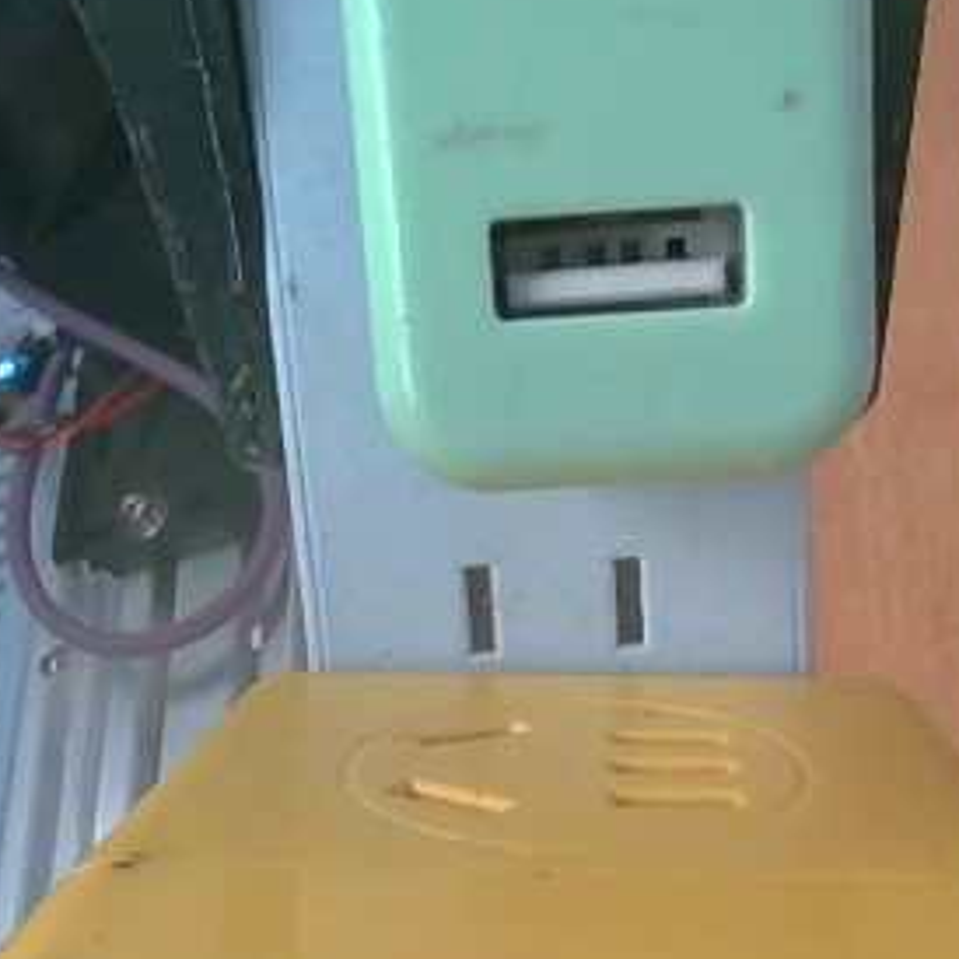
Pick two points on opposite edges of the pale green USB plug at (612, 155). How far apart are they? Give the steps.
True size ≈ 3.3 cm
Opposite edges: (357, 161), (871, 150)
Size in pixels = √((871 - 357)² + (161 - 150)²) = 514 px
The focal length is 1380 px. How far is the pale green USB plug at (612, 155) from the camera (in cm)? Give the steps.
Distance from the camera = focal length · true size / size in pixels = 1380 · 3.3 / 514 = 8.9 cm
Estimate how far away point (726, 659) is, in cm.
11.5
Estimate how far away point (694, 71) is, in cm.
8.4
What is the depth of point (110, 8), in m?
0.110
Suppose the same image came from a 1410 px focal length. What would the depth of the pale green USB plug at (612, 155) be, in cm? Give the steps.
Distance from the camera = focal length · true size / size in pixels = 1410 · 3.3 / 514 = 9.1 cm
